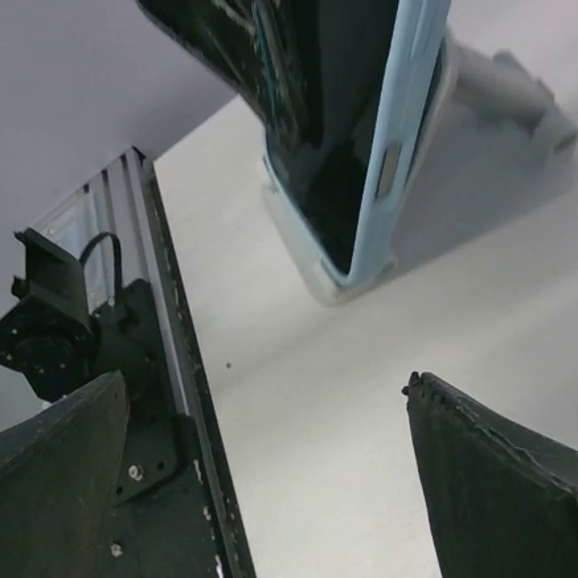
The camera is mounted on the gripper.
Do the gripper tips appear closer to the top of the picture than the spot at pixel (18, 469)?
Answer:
Yes
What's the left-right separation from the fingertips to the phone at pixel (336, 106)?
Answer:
Right: 19 millimeters
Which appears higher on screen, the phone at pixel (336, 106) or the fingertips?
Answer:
The phone at pixel (336, 106)
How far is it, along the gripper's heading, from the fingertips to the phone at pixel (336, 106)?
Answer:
63 millimeters
